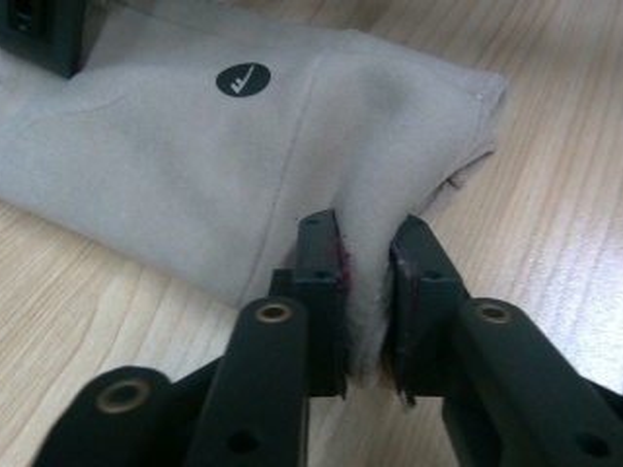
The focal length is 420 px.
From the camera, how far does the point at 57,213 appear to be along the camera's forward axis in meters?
0.132

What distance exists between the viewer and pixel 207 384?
67 millimetres

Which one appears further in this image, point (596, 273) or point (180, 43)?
point (180, 43)

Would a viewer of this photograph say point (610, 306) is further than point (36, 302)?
No

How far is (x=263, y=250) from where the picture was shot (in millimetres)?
107

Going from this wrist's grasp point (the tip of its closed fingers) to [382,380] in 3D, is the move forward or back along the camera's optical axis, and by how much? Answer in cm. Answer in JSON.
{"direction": "back", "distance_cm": 2.0}

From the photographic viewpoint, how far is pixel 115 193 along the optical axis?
0.424ft

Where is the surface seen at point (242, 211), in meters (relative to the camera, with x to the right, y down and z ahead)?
(-0.019, -0.006, 0.115)

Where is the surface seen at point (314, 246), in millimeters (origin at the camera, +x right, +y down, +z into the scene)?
(1, 3, 88)

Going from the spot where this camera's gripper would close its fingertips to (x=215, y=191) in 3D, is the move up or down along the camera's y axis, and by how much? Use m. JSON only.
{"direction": "up", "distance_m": 0.018}

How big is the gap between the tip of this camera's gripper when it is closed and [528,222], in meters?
0.049

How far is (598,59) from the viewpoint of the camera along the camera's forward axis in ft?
0.441

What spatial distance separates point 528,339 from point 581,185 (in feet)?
0.249

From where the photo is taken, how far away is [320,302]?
7.6 centimetres

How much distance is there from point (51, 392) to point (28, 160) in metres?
0.079

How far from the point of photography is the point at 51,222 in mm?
139

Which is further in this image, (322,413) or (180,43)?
(180,43)

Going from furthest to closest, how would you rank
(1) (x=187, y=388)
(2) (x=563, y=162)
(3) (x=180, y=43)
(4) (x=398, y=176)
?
1. (3) (x=180, y=43)
2. (2) (x=563, y=162)
3. (4) (x=398, y=176)
4. (1) (x=187, y=388)

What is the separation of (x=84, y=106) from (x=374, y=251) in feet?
0.398

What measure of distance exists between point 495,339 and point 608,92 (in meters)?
0.110

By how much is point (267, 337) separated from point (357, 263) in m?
0.034

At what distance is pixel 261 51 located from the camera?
0.508 feet

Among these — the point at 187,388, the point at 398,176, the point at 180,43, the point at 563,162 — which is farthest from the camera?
the point at 180,43

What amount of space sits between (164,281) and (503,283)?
9.2cm

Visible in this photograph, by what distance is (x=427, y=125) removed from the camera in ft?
0.338

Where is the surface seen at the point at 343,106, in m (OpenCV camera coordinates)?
(0.009, -0.036, 0.120)

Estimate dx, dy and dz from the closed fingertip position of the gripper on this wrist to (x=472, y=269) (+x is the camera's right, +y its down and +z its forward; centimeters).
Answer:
(3.1, 0.3, 0.1)
